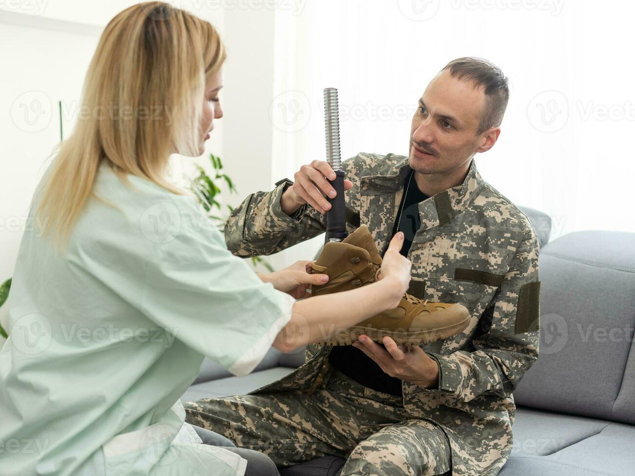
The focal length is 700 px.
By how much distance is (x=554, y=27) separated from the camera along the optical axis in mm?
2429

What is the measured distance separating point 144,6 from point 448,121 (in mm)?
764

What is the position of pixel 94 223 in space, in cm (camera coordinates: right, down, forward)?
(-31, -2, 97)

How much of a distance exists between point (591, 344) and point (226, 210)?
2.21 m

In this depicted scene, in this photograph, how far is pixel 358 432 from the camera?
5.15 ft

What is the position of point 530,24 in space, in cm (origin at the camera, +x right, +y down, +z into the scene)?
(76, -77, 249)

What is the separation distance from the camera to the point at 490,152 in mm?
2602

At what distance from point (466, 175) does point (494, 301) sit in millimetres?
299

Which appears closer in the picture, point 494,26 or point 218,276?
point 218,276

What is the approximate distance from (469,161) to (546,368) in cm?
68

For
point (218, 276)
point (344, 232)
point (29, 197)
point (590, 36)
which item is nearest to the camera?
point (218, 276)

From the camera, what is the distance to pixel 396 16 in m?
2.85

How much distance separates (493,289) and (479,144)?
34 cm

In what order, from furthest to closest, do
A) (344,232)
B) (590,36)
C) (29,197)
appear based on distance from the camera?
(29,197), (590,36), (344,232)

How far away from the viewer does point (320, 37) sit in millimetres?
3082

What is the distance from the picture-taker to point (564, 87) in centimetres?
241

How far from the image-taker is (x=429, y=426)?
146cm

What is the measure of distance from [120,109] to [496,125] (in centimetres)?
96

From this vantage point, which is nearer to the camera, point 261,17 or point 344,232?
point 344,232

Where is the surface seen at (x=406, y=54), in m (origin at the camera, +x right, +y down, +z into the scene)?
(0.36, -0.75, 2.83)

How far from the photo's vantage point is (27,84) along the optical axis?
289 centimetres

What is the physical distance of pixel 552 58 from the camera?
8.01 feet

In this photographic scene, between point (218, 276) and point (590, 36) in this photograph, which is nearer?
point (218, 276)
